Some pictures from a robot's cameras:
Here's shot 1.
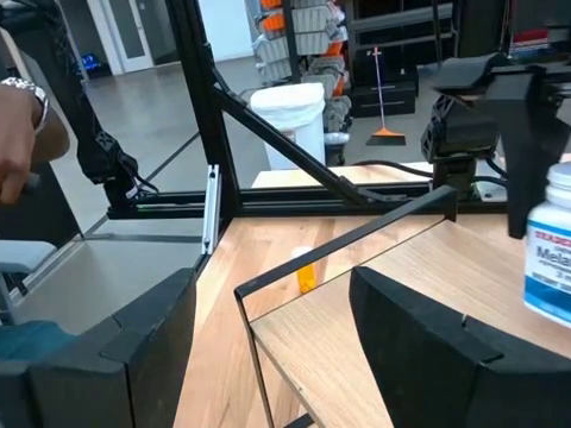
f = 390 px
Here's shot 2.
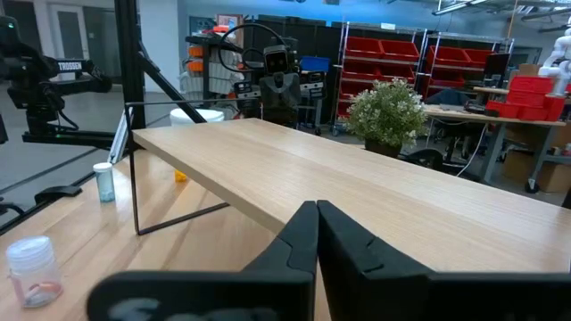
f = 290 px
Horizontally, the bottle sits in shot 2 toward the left.
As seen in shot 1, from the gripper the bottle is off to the right.
